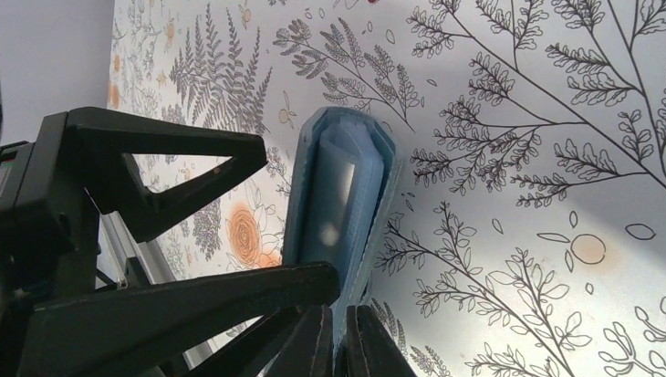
Input: Which lies at a shorter distance from the camera: the spot at pixel [38, 190] or the spot at pixel [270, 124]?
[a] the spot at pixel [38, 190]
[b] the spot at pixel [270, 124]
Output: [a]
Input: Between the spot at pixel [280, 154] and the spot at pixel [412, 172], what's closest to the camera?
[a] the spot at pixel [280, 154]
[b] the spot at pixel [412, 172]
Output: [b]
Input: How far away from the viewer does the spot at pixel [494, 89] sit?
[a] 262 millimetres
[b] 131 millimetres
Output: [b]
Input: Let me check the distance from the spot at pixel [280, 154] to the spot at pixel [38, 190].
[a] 80 millimetres
[b] 52 millimetres
[c] 34 millimetres
[d] 123 millimetres
Output: [d]
Input: Distance of the spot at pixel [152, 94] relative to the spot at pixel [270, 124]?
[a] 358 millimetres
[b] 630 millimetres
[c] 203 millimetres
[d] 1108 millimetres
Output: [c]
Input: Depth of the spot at pixel [152, 94] from the viewer?
[a] 617 millimetres
[b] 137 millimetres
[c] 226 millimetres
[d] 373 millimetres
Output: [d]
Input: Please tell me the depth of the spot at pixel [550, 263] as seen from the camera.
[a] 85 millimetres
[b] 122 millimetres
Output: [b]
